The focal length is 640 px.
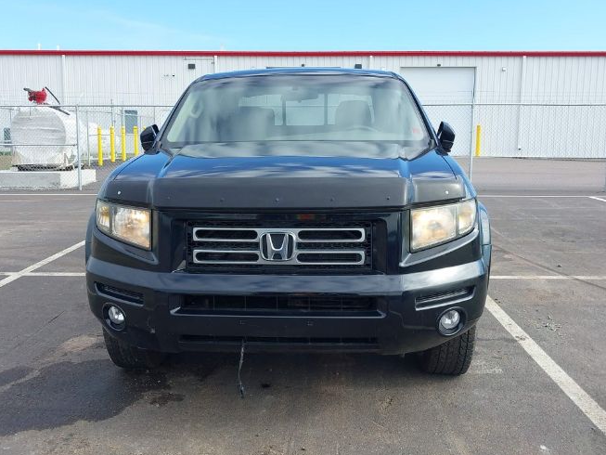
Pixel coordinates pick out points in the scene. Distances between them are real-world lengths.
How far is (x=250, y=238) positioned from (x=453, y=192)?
3.33 feet

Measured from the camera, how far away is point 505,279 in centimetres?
625

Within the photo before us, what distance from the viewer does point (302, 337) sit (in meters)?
2.98

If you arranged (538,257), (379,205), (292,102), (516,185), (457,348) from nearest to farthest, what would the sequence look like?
1. (379,205)
2. (457,348)
3. (292,102)
4. (538,257)
5. (516,185)

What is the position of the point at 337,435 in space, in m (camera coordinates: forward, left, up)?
(3.10, -0.17, -1.01)

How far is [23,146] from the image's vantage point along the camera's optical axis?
1647 cm

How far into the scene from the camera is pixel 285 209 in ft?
9.64

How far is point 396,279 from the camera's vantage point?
296 centimetres

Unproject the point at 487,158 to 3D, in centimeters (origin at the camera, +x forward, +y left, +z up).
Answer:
(2949, -839, 314)

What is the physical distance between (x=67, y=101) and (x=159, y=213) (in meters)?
30.1

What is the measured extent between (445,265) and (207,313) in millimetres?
1145

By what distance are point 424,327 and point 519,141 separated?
28.6 metres

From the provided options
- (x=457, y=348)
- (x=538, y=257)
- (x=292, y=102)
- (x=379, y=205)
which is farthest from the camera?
(x=538, y=257)

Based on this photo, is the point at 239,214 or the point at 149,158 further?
the point at 149,158

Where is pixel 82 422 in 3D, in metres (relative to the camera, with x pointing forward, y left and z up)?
(3.20, 1.11, -0.98)

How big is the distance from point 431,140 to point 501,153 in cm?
2704

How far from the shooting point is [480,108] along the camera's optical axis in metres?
29.4

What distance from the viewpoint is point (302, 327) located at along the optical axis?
2.94 m

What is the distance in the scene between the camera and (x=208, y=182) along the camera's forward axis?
9.96 ft

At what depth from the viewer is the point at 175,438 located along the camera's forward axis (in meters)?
3.06

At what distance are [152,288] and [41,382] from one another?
1255 mm

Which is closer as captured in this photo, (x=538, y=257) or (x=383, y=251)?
(x=383, y=251)

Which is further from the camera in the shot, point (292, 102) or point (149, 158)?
point (292, 102)
